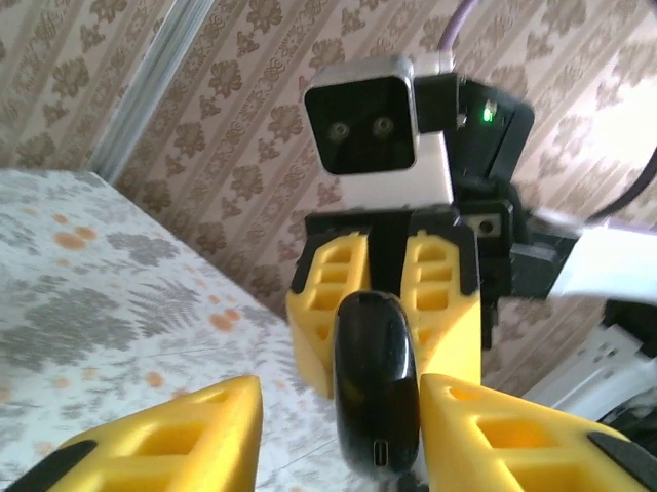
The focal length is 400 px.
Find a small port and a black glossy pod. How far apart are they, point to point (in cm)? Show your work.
Small port: at (382, 452), depth: about 8.9 cm
Black glossy pod: at (376, 388), depth: about 8.7 cm
Offset across the image: about 1.5 cm
Depth offset = 8.9 - 8.7 = 0.2 cm
Distance = sqrt(offset across the image^2 + depth offset^2) = sqrt(1.5^2 + 0.2^2) = 1.5 cm
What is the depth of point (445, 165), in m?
0.186
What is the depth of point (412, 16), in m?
0.667
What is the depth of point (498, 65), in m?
0.667
